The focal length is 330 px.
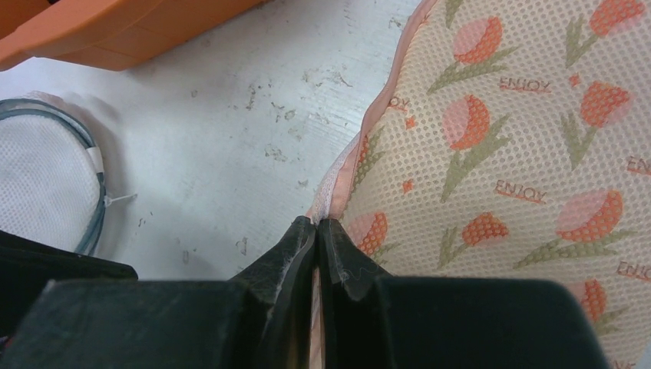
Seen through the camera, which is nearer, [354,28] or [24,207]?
[354,28]

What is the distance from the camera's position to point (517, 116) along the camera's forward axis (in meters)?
0.170

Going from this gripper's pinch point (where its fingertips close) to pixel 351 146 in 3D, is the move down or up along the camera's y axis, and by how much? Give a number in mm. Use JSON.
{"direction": "up", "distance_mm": 41}

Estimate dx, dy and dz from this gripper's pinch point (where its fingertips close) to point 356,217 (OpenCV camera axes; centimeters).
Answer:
(2.2, 0.1, 4.4)

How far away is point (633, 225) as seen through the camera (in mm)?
149

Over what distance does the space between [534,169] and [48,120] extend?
38.2 cm

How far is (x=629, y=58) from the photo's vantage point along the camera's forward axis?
15.5 cm

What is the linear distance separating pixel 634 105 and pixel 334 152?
0.166m

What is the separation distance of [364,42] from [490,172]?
0.133 metres

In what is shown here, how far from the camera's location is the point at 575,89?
6.38 inches

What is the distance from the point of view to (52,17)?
199 mm

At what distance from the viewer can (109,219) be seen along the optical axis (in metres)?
0.327

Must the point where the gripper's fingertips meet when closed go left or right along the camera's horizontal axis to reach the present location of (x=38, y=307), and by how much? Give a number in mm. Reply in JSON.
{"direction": "left", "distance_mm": 25}

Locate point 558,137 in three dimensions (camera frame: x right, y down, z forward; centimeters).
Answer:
(11.6, -2.3, 16.3)

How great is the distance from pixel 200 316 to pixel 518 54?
197 mm

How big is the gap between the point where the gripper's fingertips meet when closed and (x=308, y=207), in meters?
0.100

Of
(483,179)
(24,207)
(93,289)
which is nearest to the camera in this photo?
(93,289)

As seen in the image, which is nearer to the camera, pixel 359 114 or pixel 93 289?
pixel 93 289

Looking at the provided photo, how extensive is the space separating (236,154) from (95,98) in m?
0.189

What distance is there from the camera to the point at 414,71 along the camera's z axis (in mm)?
190

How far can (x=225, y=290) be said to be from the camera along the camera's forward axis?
0.124 feet

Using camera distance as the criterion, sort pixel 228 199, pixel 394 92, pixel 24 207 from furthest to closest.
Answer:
1. pixel 24 207
2. pixel 228 199
3. pixel 394 92

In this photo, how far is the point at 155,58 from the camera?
0.316m

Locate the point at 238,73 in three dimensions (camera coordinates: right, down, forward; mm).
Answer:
(-72, -93, 281)

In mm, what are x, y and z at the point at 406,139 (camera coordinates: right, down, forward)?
(47, -25, 188)

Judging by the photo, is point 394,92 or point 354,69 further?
point 354,69
